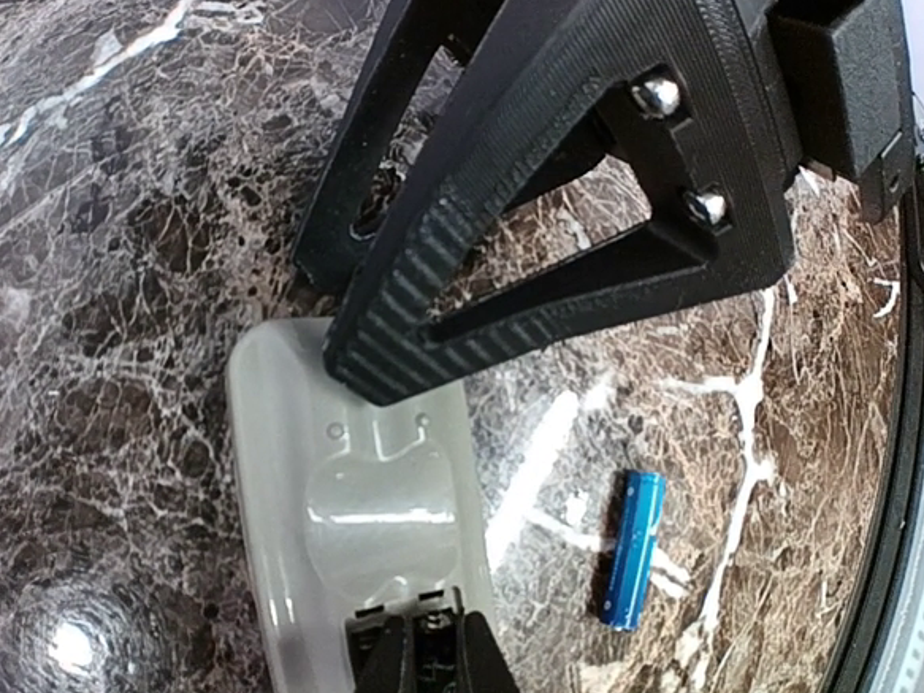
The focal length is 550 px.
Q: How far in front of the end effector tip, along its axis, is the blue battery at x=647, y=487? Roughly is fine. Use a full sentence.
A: The remaining forward travel before the fingers are even with the blue battery is 4 centimetres.
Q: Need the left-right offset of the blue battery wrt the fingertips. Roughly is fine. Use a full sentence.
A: The side offset from the fingertips to the blue battery works out to 6 centimetres to the right.
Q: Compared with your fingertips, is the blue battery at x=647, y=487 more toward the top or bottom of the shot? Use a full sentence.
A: The blue battery at x=647, y=487 is closer to the top edge than the fingertips.
